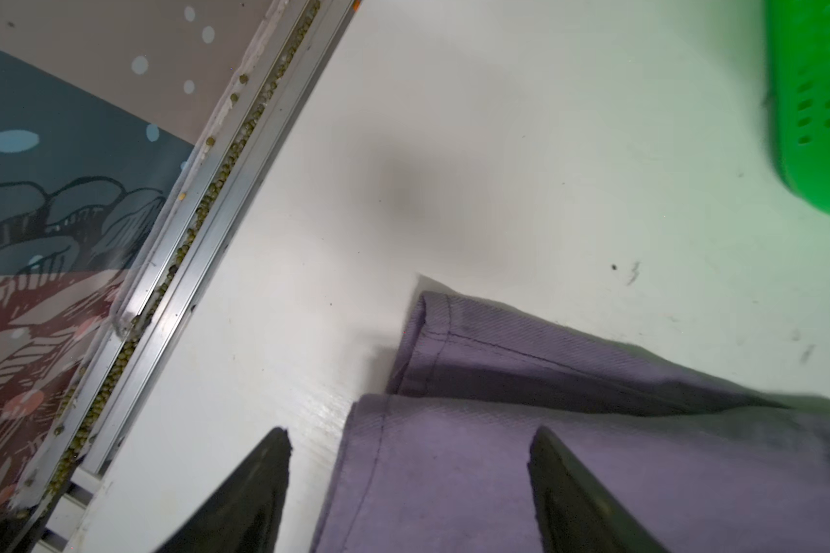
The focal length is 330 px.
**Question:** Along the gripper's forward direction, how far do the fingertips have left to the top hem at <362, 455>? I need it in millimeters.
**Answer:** 28 mm

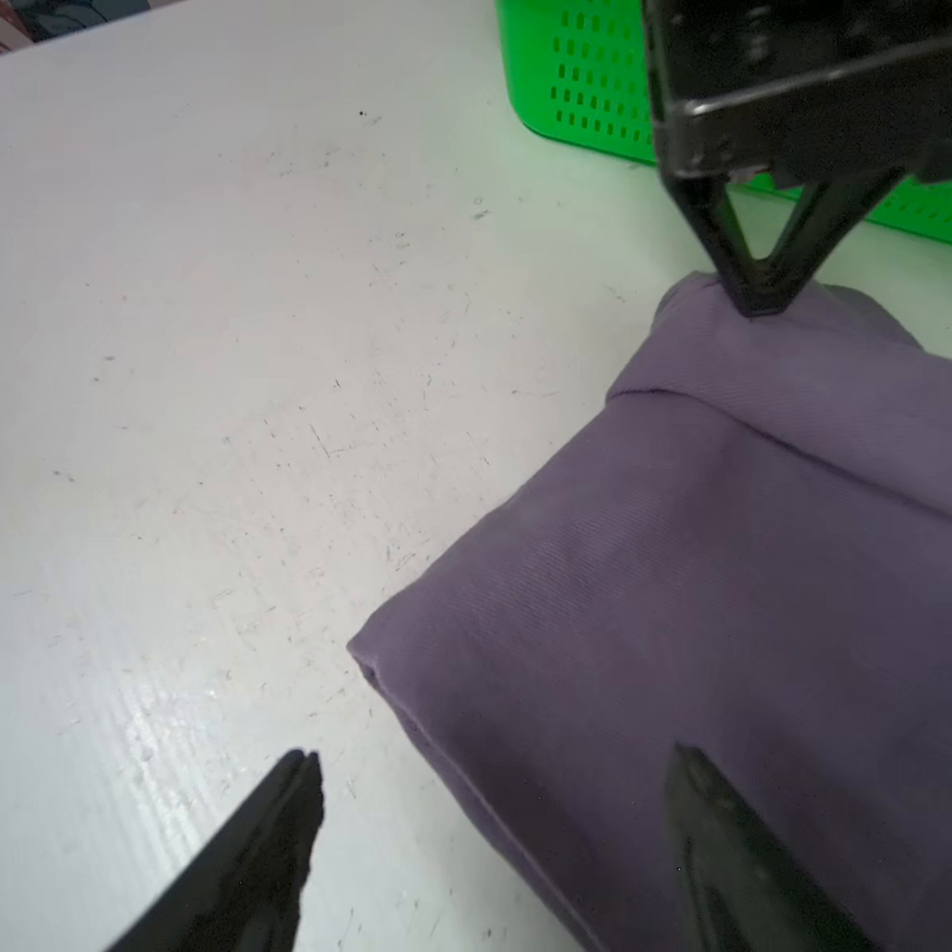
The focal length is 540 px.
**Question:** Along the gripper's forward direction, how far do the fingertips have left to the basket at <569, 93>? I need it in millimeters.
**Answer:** 268 mm

